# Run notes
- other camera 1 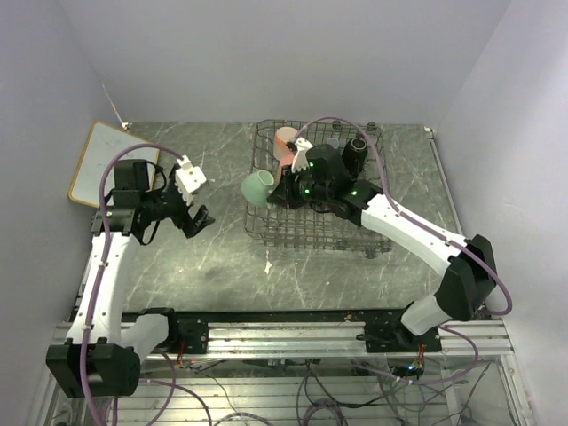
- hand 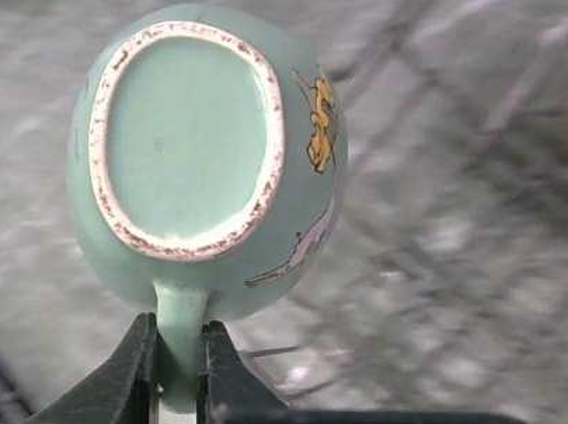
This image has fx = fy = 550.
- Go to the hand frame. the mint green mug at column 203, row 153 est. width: 6.7 centimeters.
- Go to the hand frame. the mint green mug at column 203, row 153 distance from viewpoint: 11.7 centimeters.
